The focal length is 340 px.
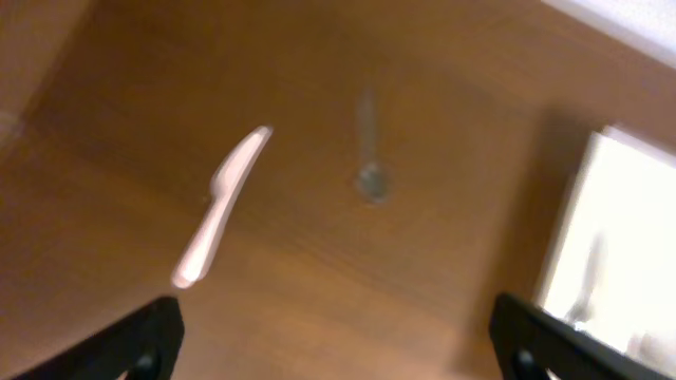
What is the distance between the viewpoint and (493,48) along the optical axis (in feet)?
1.333

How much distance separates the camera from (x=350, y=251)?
1.191 ft

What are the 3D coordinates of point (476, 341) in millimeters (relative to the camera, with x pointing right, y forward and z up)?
(149, 368, -163)

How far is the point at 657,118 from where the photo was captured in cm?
42.3

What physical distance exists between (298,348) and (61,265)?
0.808 ft

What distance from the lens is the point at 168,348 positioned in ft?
0.289

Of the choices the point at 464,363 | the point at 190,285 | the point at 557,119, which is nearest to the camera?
the point at 190,285

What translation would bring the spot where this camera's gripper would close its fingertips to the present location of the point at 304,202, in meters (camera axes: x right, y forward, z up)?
(-0.035, 0.267, 0.022)

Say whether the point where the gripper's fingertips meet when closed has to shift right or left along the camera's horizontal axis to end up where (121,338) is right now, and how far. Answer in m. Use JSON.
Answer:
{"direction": "left", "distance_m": 0.044}

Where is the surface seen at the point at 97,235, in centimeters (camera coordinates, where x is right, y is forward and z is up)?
(-24.0, 33.8, -4.5)

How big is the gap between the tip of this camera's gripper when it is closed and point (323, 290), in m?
0.271

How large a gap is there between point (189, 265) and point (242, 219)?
6.9 centimetres

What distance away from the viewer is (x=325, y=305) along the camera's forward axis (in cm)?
35.5

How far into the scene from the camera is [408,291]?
0.366 meters

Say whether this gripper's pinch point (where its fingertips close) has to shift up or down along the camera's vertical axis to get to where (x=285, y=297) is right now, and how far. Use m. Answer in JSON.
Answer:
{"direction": "down", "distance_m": 0.075}

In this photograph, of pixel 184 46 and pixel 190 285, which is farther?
pixel 184 46

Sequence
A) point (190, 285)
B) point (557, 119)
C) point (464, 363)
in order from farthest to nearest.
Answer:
1. point (557, 119)
2. point (464, 363)
3. point (190, 285)

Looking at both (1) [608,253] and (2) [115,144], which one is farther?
(1) [608,253]

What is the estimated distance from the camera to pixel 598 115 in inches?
16.29

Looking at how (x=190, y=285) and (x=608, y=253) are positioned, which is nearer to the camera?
(x=190, y=285)

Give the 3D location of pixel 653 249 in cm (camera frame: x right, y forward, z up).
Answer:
(36.8, 39.7, -6.9)

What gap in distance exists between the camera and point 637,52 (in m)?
0.429

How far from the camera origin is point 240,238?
35.2cm

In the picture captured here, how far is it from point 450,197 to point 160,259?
31.2 cm

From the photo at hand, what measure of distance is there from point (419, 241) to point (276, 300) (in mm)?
164

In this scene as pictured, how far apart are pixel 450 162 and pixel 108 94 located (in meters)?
0.373

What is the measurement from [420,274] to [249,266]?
18.1 centimetres
